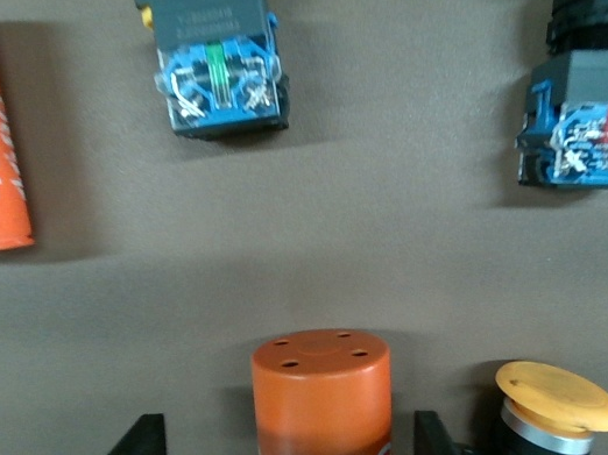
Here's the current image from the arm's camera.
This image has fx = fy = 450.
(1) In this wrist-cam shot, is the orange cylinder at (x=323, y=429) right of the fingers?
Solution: yes
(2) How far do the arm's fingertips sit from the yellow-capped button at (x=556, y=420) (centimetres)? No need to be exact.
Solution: about 9 centimetres
